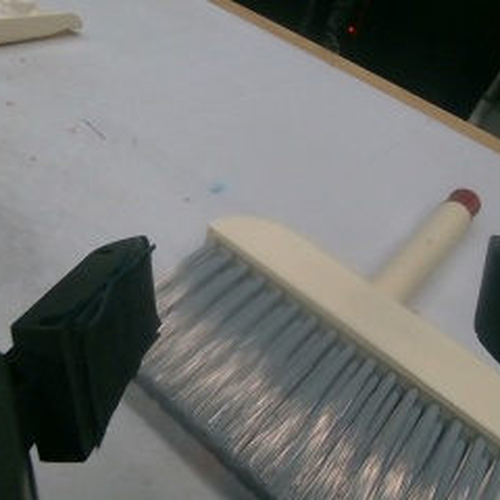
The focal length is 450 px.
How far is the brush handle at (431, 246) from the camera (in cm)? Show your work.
True span ≈ 2.0 cm
Edges: (415, 231), (443, 256)
Span in pixels = √((443 − 415)² + (256 − 231)²) = 38 px
Depth = focal length × true span / span in pixels = 450 × 2.0 / 38 = 23.7 cm
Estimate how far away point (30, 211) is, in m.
0.214
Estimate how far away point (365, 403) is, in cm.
17.2
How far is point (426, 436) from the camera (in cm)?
16.4
